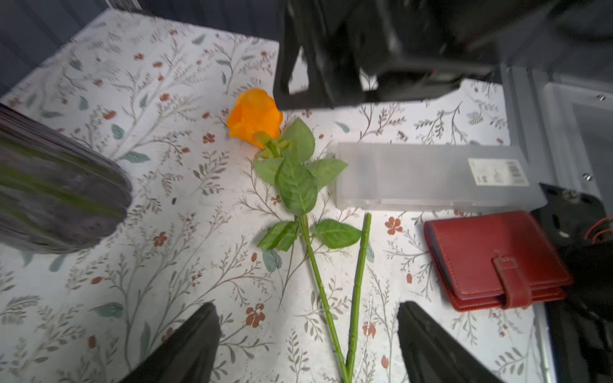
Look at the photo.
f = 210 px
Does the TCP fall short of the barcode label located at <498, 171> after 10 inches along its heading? no
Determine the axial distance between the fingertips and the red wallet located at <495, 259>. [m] 0.083 metres
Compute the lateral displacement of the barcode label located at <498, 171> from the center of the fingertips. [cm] 20.2 centimetres to the right
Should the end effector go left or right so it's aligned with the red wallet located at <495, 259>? right
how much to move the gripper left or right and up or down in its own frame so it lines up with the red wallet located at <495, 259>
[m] 0.169 metres to the right, 0.049 metres down
